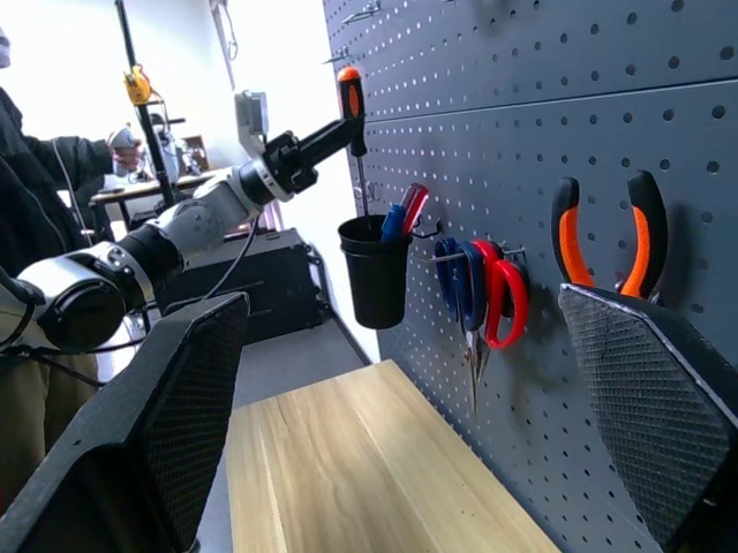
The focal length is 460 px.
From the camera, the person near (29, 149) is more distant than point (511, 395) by 536 mm.
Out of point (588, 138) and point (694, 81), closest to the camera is point (694, 81).
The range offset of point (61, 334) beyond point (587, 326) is 266 mm.
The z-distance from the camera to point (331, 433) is 628 mm.
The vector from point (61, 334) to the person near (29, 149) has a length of 850 mm.
